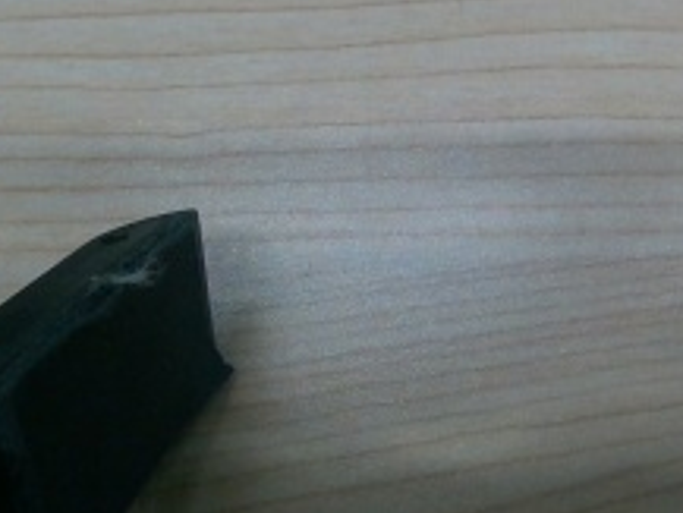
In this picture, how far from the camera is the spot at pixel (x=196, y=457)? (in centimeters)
About 10.2cm.
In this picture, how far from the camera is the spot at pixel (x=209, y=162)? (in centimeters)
About 12.0cm.
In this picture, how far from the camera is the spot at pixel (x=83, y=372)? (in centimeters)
About 6.9cm.
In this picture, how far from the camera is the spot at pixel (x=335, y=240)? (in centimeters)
About 11.0cm.
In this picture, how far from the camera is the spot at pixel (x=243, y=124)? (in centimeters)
About 12.1cm.
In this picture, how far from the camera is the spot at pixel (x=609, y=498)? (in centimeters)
About 8.8cm.
